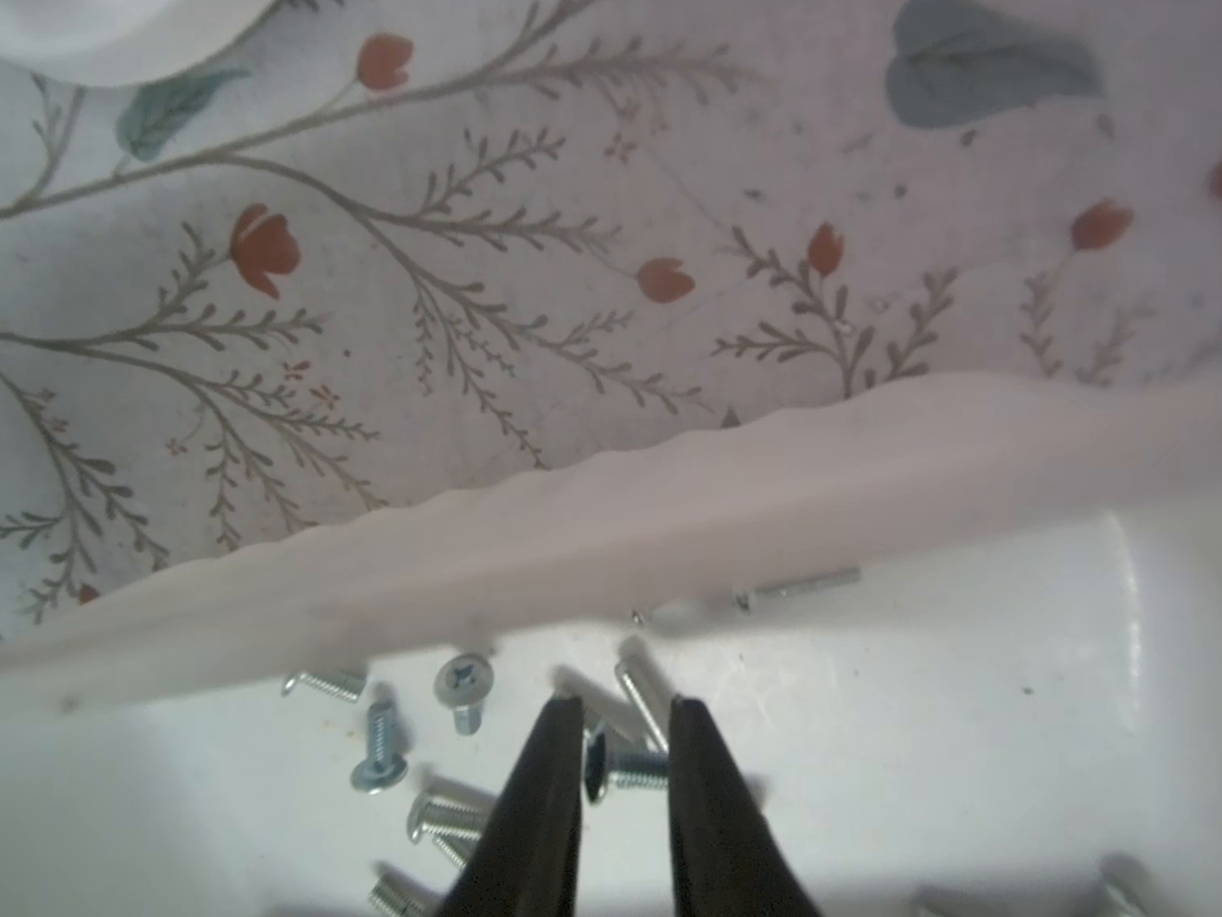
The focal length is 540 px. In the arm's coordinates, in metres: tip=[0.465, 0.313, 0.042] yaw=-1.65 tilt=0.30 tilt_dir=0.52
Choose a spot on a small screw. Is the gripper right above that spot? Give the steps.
Small screw: pixel (440, 818)
Where the gripper would land: (640, 668)
Error right in the image ≈ -0.050 m
Error up in the image ≈ -0.046 m
Image right, in the arm's axes = (cos(yaw), sin(yaw)) = (cos(-1.65), sin(-1.65)) = (-0.079, -0.997)
Image up, in the arm's axes = (-sin(yaw), cos(yaw)) = (0.997, -0.079)
Move = error right * image right + error up * image up = -0.050 * (-0.079, -0.997) + (-0.046) * (0.997, -0.079) = (-0.042, 0.053) m
Goal = tip + move = (0.465, 0.313) + (-0.042, 0.053) = (0.423, 0.366) m
Length of the move = sqrt((-0.042)^2 + 0.053^2) = 0.068 m
Lined up (within 0.02 m)? 0.068 >= 0.02, so no
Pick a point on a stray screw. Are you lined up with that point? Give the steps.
Stray screw: pixel (344, 685)
Where the gripper would land: (640, 668)
Error right in the image ≈ -0.068 m
Error up in the image ≈ -0.010 m
Image right, in the arm's axes = (cos(yaw), sin(yaw)) = (cos(-1.65), sin(-1.65)) = (-0.079, -0.997)
Image up, in the arm's axes = (-sin(yaw), cos(yaw)) = (0.997, -0.079)
Move = error right * image right + error up * image up = -0.068 * (-0.079, -0.997) + (-0.010) * (0.997, -0.079) = (-0.005, 0.069) m
Goal = tip + move = (0.465, 0.313) + (-0.005, 0.069) = (0.460, 0.382) m
Length of the move = sqrt((-0.005)^2 + 0.069^2) = 0.069 m
Lined up (within 0.02 m)? 0.069 >= 0.02, so no
